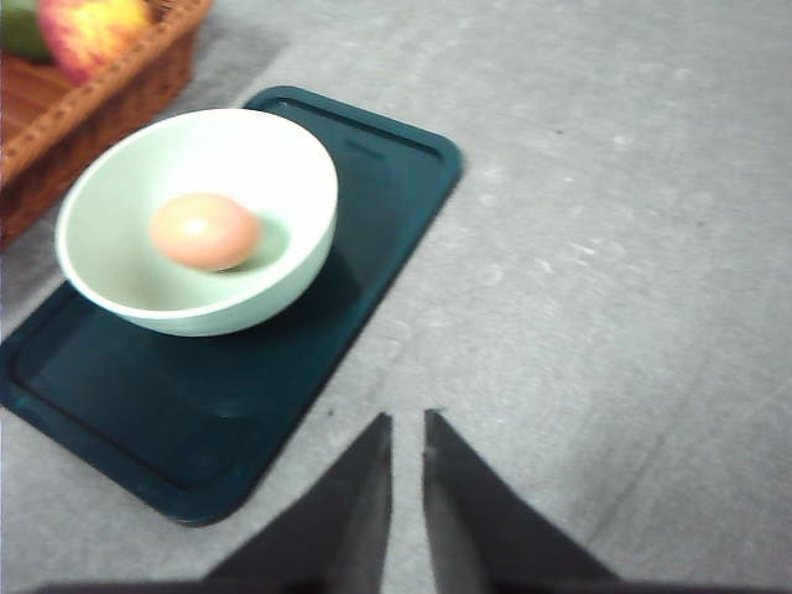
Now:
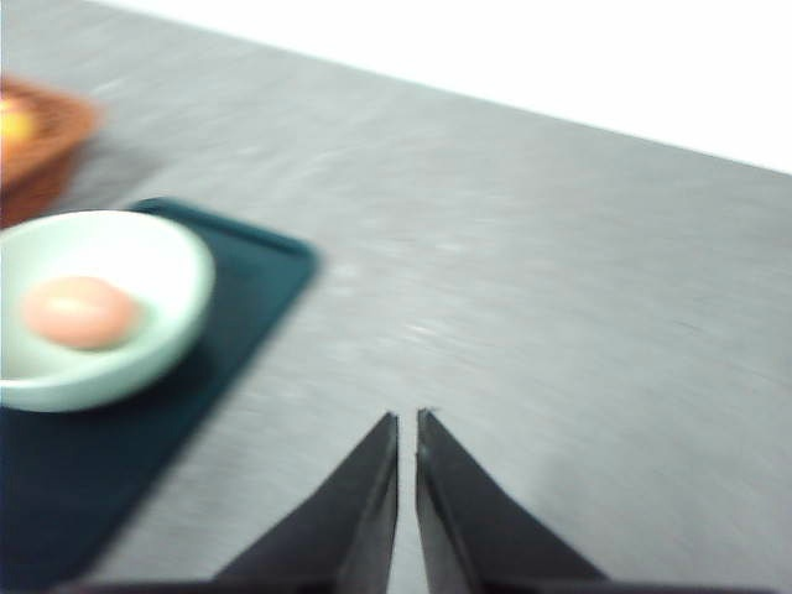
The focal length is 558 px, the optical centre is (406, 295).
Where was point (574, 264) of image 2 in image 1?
[787, 162]
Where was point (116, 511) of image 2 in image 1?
[263, 442]
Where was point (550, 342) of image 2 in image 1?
[750, 268]
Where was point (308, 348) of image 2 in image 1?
[451, 268]
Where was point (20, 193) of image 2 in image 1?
[145, 87]
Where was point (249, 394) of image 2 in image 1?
[389, 319]
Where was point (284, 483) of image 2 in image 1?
hidden
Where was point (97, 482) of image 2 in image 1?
[242, 408]
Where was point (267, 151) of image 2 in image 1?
[399, 21]
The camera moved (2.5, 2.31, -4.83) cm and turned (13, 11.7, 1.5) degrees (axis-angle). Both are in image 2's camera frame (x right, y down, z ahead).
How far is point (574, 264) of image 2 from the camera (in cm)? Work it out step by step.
Same point in image 1: (787, 162)
Lens distortion: small
Corrected for the turn = (787, 162) rotated by (-13, -11.7, -1.5) degrees = (629, 291)
Parallax in x = 629 - 574 = 55 px
Pixels from centre = 629 - 406 = 223 px
Depth = (focal length · move right - pixels from centre · move ahead) / parallax = (558 · 2.5 - 223 · (-4.83)) / 55 = (1395 - (-1077.09)) / 55 = 2472.09 / 55 = 44.9 cm
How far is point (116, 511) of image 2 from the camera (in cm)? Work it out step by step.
Same point in image 1: (263, 442)
Lens distortion: small
Corrected for the turn = (263, 442) rotated by (-13, -11.7, -1.5) degrees = (117, 615)
Parallax in y = 615 - 511 = 104 px
Pixels from centre = 615 - 295 = 320 px
Depth = (focal length · move down - pixels from centre · move ahead) / parallax = (558 · 2.31 - 320 · (-4.83)) / 104 = (1288.98 - (-1545.6)) / 104 = 2834.58 / 104 = 27.3 cm
